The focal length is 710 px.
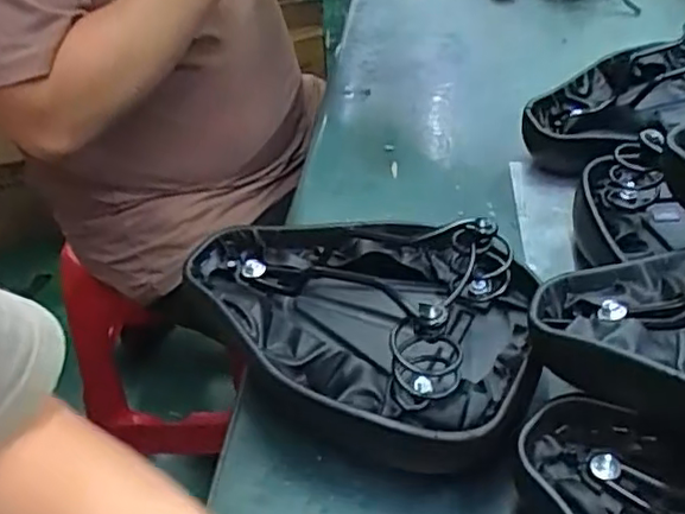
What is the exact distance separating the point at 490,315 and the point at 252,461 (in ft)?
0.65

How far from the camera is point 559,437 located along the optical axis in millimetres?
443

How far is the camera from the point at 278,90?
836mm

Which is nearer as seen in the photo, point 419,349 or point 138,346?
point 419,349

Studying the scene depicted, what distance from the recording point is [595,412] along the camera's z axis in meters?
0.44

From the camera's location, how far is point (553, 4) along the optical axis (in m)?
1.06

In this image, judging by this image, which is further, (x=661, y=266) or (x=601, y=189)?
(x=601, y=189)

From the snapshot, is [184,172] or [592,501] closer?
[592,501]

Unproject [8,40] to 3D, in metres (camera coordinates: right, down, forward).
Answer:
(-0.289, -0.187, 0.628)

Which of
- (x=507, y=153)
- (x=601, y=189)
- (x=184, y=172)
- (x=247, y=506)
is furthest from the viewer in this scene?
(x=184, y=172)

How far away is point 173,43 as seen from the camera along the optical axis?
74.0 cm

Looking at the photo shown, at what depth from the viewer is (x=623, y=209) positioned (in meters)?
0.59

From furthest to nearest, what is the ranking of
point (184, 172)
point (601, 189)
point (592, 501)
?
1. point (184, 172)
2. point (601, 189)
3. point (592, 501)

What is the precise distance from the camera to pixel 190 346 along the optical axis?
146.6 cm

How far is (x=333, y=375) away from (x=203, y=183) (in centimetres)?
45.9

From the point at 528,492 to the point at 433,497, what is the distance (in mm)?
61

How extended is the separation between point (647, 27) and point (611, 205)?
59.5 centimetres

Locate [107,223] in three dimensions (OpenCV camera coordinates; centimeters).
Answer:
(-28.5, -4.0, 87.0)

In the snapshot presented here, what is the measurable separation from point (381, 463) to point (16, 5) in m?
0.48

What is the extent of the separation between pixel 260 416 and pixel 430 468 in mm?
126

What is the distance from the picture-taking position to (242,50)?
78.2 cm

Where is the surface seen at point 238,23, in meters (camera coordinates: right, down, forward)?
(-0.111, -0.249, 0.760)

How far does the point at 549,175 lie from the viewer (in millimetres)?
721
